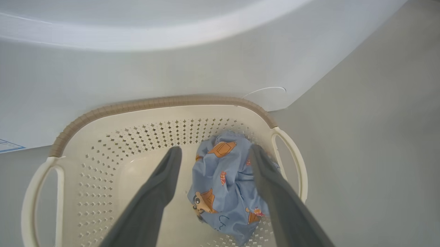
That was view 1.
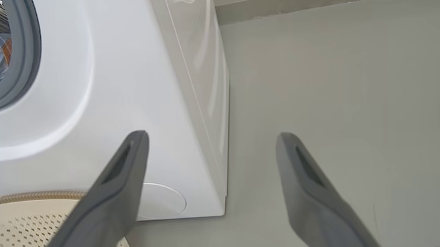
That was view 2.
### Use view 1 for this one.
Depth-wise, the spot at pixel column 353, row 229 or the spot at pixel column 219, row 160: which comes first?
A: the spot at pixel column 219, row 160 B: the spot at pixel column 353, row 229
A

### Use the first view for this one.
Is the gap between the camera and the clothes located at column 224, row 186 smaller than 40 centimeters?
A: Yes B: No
A

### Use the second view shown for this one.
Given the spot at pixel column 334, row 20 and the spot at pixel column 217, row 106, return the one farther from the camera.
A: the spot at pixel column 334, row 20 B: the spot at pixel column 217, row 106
A

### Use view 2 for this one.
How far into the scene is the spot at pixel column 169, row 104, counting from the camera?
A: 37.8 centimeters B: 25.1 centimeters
A

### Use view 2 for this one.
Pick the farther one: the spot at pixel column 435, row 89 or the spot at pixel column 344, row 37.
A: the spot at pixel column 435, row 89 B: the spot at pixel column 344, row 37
B

